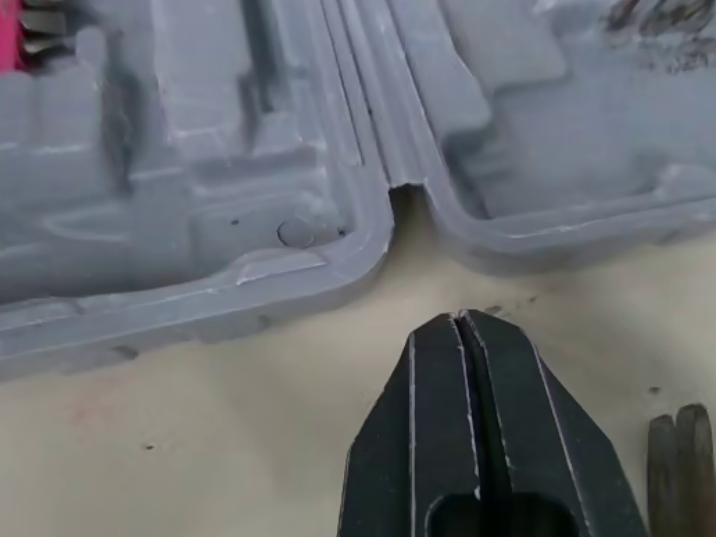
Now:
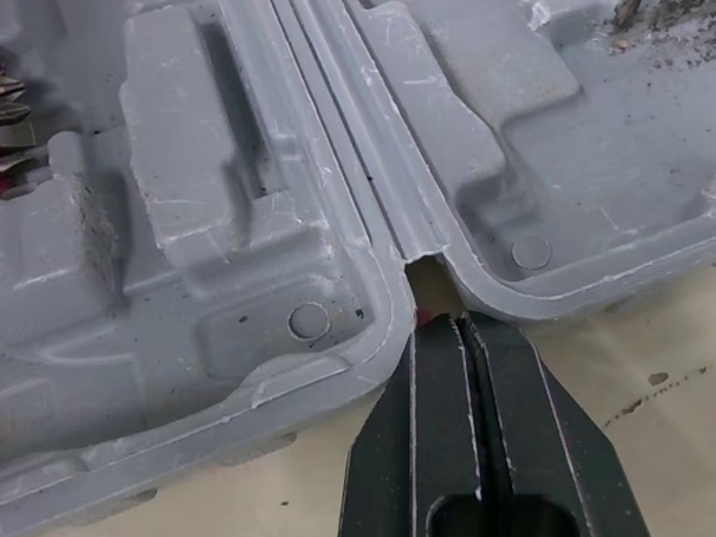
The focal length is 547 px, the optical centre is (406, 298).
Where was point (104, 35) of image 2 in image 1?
out of view
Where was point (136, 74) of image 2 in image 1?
moved
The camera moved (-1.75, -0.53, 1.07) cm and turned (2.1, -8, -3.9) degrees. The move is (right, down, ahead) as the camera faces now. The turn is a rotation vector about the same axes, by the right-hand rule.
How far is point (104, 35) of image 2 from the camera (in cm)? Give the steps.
Same point in image 1: out of view, so can't triangulate
Estimated depth ≈ 13.5 cm
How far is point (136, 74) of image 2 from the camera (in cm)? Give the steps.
Same point in image 1: it moved, so can't triangulate
Estimated depth ≈ 11.8 cm
